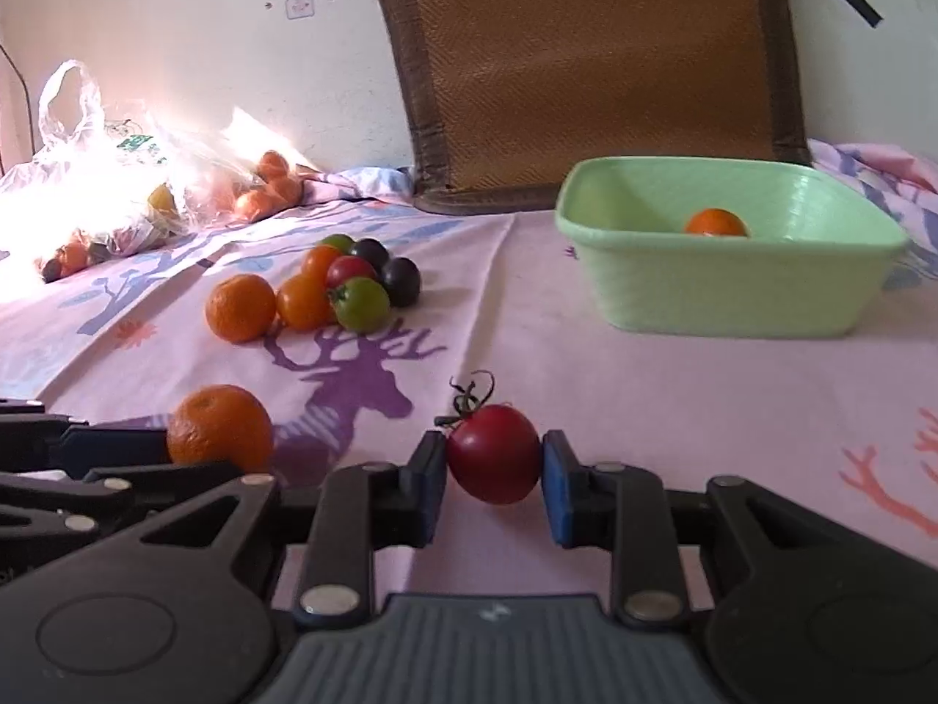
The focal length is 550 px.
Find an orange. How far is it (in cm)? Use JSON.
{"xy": [715, 222], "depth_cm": 26.5}
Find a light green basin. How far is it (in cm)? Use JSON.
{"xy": [728, 269], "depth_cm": 21.3}
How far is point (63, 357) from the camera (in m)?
0.278
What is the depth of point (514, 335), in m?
0.261
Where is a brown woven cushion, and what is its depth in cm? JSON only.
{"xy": [592, 34], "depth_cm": 45.1}
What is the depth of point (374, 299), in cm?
26.6
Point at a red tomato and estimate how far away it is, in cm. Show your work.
Position in the image: (493, 462)
Edges: (464, 419), (530, 492)
Apparent span = √((530 − 464)² + (492 − 419)²) = 98 px
Real span ≈ 2.5 cm
Depth = focal length × real span / apparent span = 550 × 2.5 / 98 = 14.0 cm
